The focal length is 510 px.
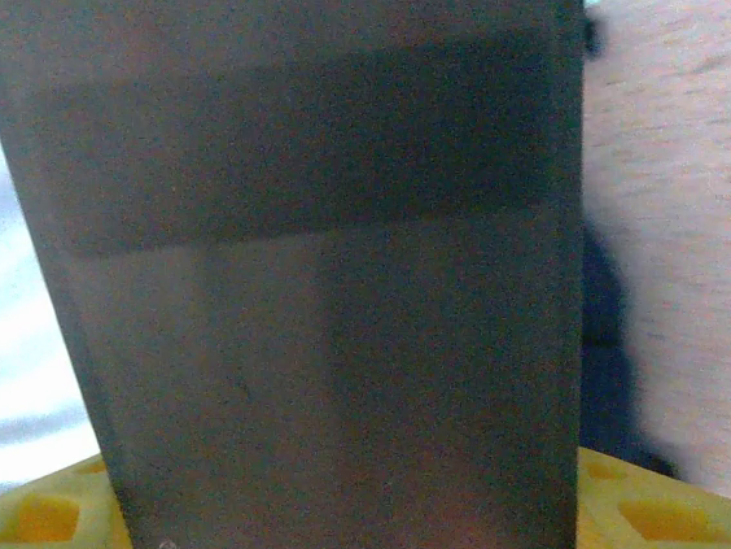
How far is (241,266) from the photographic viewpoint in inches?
2.36

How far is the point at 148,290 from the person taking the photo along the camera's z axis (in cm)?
6.0

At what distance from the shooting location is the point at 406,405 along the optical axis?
0.066 meters

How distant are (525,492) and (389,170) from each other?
0.048m

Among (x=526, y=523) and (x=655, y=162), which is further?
(x=655, y=162)

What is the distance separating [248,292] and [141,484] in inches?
1.27

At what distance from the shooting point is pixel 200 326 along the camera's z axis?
6.2 centimetres

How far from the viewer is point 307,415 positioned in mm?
66

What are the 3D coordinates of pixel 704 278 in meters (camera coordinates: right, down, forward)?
(0.126, 0.001, 0.190)

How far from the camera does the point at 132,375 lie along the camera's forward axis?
0.064m

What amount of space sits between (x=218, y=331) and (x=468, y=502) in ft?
0.137

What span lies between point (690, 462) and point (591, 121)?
0.462 ft

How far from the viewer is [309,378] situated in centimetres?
6.5

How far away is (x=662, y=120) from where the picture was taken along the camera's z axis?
199 mm

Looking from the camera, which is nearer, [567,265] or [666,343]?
[567,265]

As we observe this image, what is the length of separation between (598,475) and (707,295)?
0.141 meters

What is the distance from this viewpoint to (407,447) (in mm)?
68

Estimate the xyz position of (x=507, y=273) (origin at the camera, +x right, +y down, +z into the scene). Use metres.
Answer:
(0.017, 0.000, 0.062)

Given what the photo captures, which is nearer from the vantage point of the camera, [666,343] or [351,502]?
[351,502]

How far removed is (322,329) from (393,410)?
0.58 inches

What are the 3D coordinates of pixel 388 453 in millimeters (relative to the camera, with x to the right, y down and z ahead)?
(3, 24, 68)
